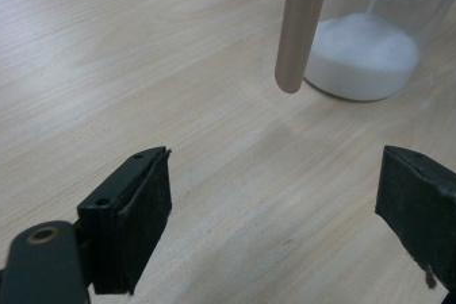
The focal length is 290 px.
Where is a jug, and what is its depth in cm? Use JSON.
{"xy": [360, 24], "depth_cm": 15.1}
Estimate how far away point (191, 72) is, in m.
0.20
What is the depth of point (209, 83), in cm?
19.7
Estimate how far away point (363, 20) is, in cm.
14.9
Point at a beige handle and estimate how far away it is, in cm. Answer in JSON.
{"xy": [307, 7], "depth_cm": 12.5}
